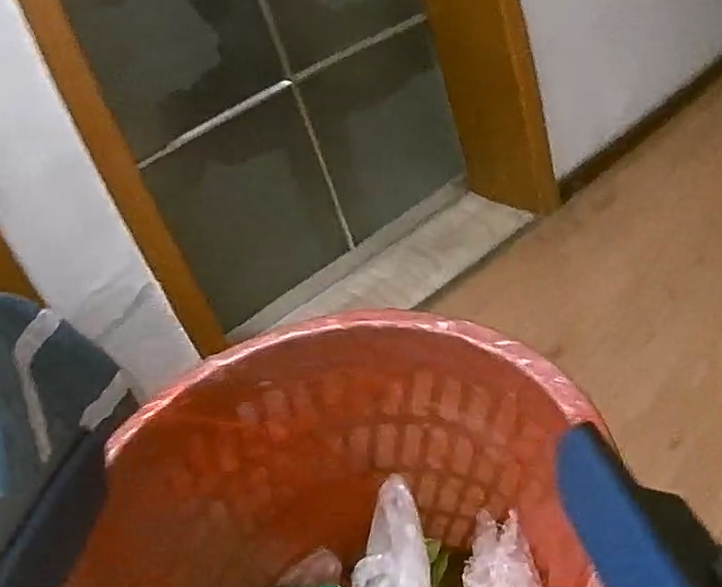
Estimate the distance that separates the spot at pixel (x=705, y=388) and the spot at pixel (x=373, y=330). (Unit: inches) About 39 in.
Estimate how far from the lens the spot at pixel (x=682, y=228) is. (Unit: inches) About 59 in.
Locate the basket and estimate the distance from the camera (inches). (x=236, y=422), 15 in
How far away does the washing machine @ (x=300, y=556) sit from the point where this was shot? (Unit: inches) This image doesn't seem to have a washing machine in it.
